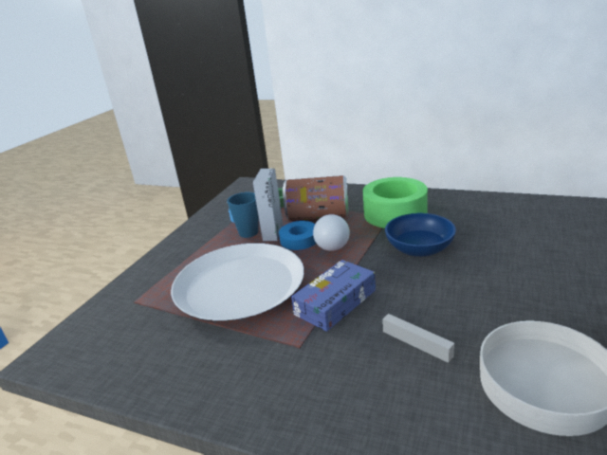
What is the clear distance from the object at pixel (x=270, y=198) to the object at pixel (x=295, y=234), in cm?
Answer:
0.5
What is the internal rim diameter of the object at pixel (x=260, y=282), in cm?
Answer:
18.7
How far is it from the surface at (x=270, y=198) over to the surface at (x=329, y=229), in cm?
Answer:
11.3
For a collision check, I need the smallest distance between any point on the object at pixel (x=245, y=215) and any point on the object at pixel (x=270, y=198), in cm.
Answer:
0.6
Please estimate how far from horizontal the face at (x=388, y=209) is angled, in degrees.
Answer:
90
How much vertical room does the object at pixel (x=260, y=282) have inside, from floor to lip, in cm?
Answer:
1.3
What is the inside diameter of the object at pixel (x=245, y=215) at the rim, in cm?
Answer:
4.7
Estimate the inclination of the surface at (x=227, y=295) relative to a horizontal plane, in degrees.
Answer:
0
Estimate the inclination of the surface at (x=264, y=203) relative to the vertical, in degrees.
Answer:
0
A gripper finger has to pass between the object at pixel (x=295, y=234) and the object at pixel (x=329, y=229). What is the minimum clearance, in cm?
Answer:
0.6
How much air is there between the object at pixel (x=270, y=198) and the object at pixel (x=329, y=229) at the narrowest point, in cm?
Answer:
7.2
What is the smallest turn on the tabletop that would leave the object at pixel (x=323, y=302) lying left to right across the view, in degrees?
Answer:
47
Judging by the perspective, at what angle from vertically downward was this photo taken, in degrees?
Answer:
62
